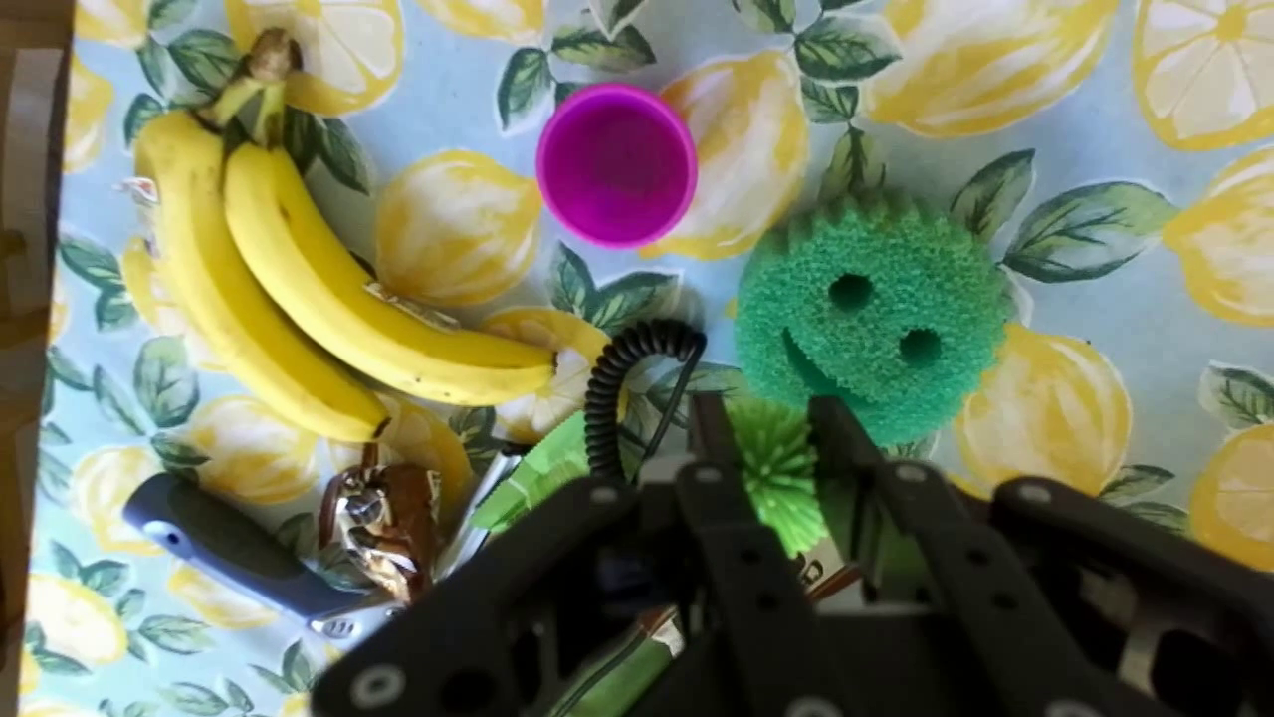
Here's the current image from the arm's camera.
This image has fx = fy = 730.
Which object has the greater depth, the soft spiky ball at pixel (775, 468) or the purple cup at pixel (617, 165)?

the purple cup

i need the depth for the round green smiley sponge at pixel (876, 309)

10.4 inches

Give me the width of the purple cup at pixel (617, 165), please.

2.4 inches

